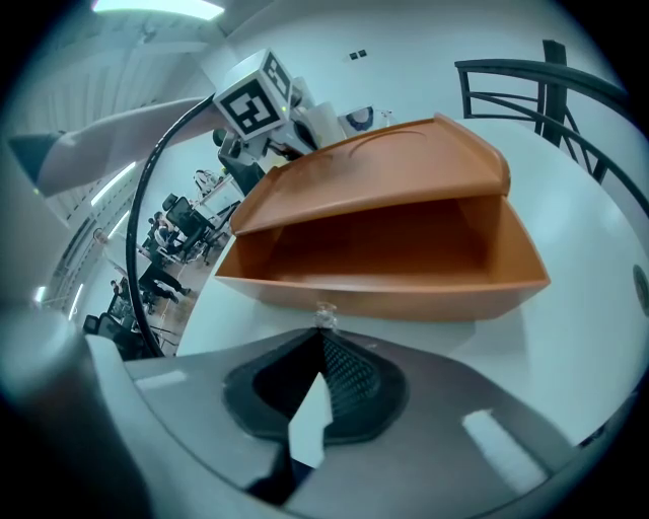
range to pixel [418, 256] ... 12.7 centimeters
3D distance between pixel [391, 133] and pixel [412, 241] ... 11.8 centimeters
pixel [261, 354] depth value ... 6.5 centimeters
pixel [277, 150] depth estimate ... 18.3 centimeters
